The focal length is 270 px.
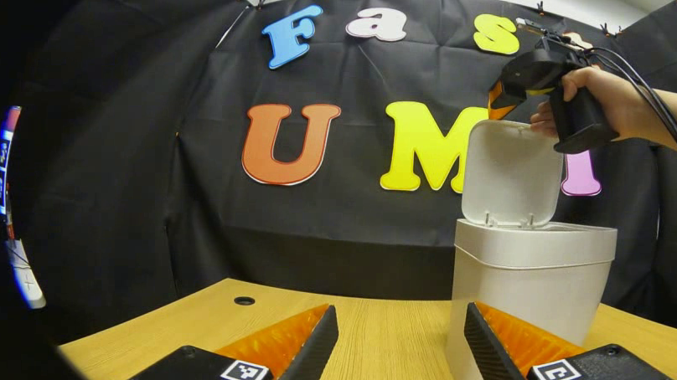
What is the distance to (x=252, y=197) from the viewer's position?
2.217ft

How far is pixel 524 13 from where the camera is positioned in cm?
62.1

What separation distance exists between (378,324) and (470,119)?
0.621 meters

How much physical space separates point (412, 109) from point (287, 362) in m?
0.691

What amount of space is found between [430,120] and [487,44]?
1.307 feet

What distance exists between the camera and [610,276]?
460 mm

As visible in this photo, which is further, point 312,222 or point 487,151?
point 312,222

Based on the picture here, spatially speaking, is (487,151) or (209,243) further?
(209,243)

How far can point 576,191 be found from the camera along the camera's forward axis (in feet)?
1.728

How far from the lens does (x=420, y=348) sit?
36.6 cm

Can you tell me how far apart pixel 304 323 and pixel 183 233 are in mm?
704

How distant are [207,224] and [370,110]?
56.4 cm

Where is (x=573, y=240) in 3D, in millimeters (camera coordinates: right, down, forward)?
(221, 56, 179)

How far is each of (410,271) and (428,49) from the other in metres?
0.728

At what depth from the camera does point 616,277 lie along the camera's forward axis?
0.449 m

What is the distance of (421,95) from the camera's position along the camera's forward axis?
2.173 feet

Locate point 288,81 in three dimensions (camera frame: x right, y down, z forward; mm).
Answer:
(-160, -348, 709)

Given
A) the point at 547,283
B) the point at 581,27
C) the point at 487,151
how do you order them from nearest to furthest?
the point at 547,283 < the point at 487,151 < the point at 581,27

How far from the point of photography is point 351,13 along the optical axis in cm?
72.9

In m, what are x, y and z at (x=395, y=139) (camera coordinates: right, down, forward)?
(0.141, -0.146, 0.654)

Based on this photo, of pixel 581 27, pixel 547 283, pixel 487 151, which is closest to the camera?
pixel 547 283

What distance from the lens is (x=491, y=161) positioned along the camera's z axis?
1.124 ft

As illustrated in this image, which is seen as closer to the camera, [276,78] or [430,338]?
[430,338]
